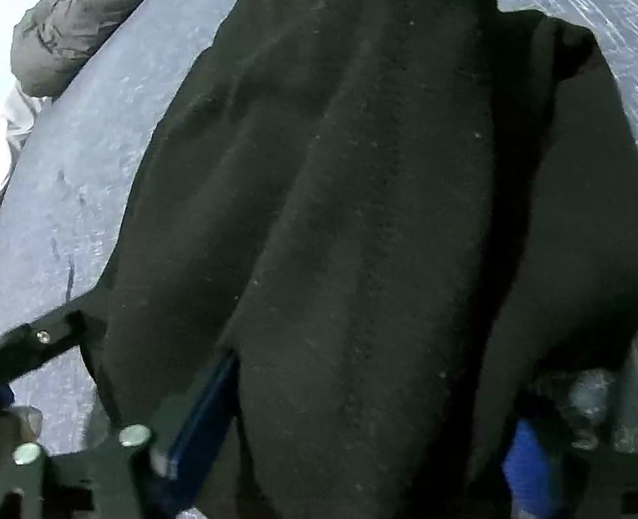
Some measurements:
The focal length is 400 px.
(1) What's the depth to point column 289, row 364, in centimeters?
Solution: About 10.0 centimeters.
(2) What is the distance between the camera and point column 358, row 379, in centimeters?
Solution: 9.0 centimeters.
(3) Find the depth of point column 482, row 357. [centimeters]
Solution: Roughly 9.4 centimeters.
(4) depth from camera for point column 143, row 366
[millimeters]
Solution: Maybe 133 millimeters.
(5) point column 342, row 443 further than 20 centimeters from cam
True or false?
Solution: False
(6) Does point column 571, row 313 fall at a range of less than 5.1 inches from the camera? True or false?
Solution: True
